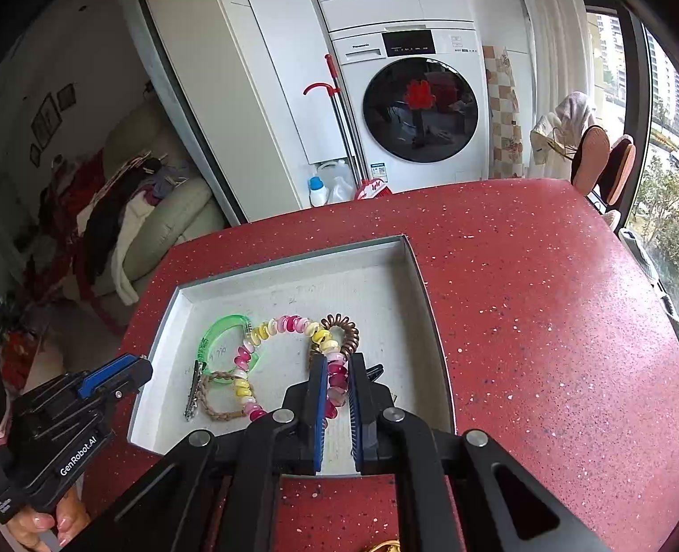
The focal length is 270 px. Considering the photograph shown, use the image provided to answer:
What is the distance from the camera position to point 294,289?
0.976 feet

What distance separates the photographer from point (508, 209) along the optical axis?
310 millimetres

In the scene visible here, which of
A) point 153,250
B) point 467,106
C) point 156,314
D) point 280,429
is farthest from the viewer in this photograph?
point 467,106

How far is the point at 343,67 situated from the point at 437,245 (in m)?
0.974

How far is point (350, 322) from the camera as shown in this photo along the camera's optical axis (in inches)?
9.20

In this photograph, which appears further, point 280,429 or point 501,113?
point 501,113

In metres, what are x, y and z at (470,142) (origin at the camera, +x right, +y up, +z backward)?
(0.582, 0.606, -1.015)

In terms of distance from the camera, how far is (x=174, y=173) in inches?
39.76

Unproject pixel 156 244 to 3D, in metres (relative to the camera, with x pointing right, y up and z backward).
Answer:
(-0.628, 0.118, -0.786)

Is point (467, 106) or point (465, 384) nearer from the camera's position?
point (465, 384)

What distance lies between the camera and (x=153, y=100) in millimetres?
1007

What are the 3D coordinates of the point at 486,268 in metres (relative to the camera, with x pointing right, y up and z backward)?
(0.153, 0.010, -0.256)

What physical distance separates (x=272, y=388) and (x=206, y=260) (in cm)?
27.4

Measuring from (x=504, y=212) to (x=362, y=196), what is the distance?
0.792 meters

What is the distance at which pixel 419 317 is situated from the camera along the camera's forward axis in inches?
9.03

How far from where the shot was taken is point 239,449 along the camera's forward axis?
0.195 feet

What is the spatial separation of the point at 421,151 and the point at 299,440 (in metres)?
1.245

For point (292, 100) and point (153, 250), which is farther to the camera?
point (292, 100)

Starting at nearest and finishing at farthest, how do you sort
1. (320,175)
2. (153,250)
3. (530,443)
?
(530,443) < (153,250) < (320,175)

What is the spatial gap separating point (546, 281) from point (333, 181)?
1.121 meters

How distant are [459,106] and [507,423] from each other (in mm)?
1175

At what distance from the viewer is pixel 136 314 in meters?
0.365

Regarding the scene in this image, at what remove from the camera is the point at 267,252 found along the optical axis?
1.203 feet
